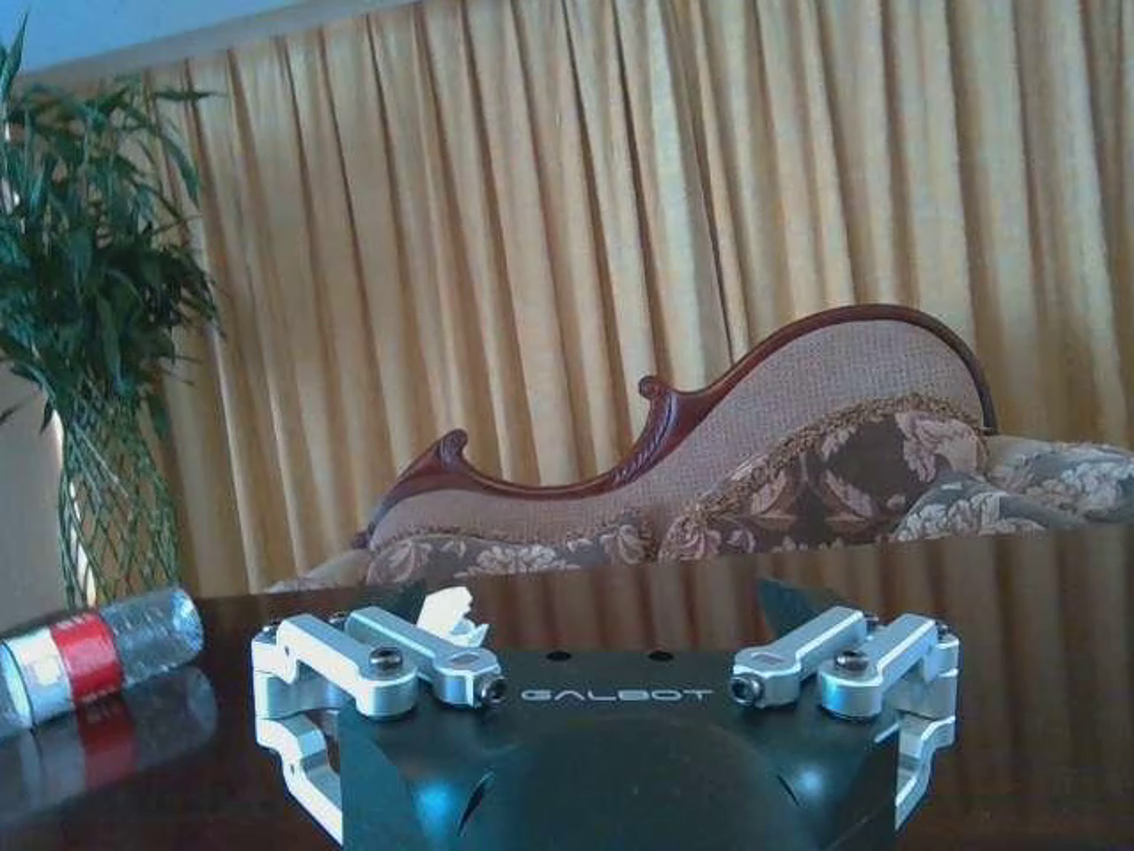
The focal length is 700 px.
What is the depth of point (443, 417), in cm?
250.8
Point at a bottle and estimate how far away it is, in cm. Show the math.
Pixel: (61, 665)
Endpoints: (76, 615), (106, 694)
Span in the image = √((106 − 76)² + (694 − 615)²) = 85 px
Actual span ≈ 6.2 cm
Distance from the camera = focal length × actual span ÷ span in the image = 700 × 6.2 ÷ 85 = 51.1 cm
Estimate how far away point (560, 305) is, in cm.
237.1
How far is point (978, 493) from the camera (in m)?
1.10
